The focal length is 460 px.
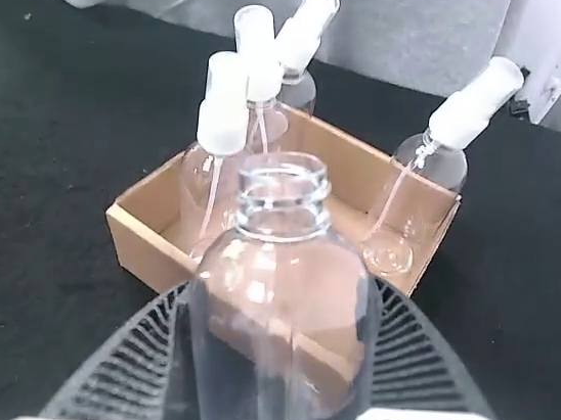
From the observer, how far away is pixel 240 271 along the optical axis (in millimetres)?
100

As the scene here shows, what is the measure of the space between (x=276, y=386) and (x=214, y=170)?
13.6 cm

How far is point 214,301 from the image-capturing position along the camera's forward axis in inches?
4.00

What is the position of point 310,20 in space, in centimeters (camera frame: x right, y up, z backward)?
(1.6, 9.9, -24.3)

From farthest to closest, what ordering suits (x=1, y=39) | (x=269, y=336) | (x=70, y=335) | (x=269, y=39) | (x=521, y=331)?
(x=1, y=39) → (x=521, y=331) → (x=70, y=335) → (x=269, y=39) → (x=269, y=336)

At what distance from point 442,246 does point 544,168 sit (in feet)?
0.437

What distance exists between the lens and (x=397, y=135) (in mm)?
387

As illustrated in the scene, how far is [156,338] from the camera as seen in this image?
0.102m

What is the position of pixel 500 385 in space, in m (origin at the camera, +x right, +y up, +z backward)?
(0.120, -0.096, -0.259)

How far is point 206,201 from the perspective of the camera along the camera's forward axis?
0.764 ft

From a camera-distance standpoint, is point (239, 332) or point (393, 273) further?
point (393, 273)

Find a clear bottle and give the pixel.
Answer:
(281, 295)

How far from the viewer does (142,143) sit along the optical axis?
1.147 ft

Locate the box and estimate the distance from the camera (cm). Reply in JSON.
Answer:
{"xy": [145, 229], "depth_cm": 23.9}

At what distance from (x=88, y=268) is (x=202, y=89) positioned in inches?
7.57

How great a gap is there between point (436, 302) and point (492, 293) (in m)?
0.039

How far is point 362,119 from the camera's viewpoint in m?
0.396

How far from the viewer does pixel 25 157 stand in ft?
1.076

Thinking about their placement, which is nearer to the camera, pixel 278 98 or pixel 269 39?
pixel 269 39
